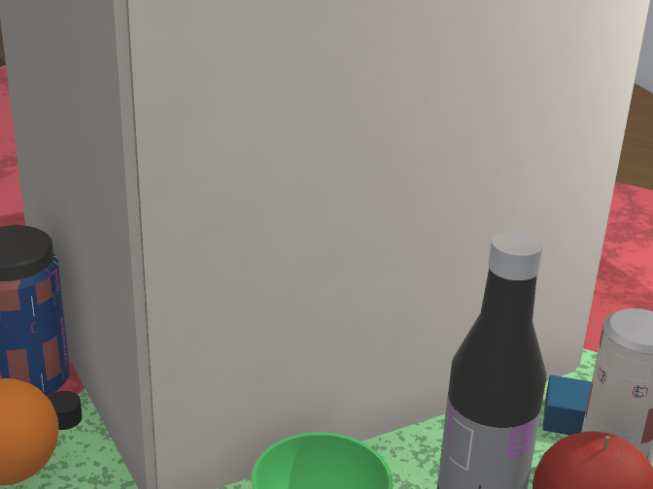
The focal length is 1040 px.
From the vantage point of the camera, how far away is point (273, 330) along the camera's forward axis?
718 mm

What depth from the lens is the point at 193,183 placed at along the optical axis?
2.075ft

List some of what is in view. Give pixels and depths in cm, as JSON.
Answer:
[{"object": "jar", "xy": [17, 307], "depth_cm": 78.8}, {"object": "can", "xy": [634, 377], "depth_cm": 71.7}, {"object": "bottle", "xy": [497, 377], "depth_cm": 64.3}, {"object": "cap", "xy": [66, 408], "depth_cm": 80.7}]

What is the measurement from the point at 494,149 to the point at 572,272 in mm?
157

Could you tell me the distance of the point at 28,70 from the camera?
79.2 centimetres

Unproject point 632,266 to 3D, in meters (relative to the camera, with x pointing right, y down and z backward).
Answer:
(0.308, 0.022, -1.063)

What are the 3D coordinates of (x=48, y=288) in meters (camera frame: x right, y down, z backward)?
(-0.215, 0.034, -0.800)

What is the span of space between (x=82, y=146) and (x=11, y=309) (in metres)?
0.170

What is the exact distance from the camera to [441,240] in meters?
0.755

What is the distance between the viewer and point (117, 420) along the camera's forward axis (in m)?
0.774

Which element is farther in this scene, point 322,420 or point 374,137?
point 322,420

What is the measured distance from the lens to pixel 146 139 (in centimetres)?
60.3

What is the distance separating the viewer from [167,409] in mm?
705

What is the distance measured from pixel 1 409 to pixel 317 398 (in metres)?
0.225

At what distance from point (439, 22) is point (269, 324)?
0.754 feet

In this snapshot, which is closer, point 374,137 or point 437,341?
point 374,137

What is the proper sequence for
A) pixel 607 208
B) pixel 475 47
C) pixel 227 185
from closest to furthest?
pixel 227 185 < pixel 475 47 < pixel 607 208

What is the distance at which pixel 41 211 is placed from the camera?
0.866 m
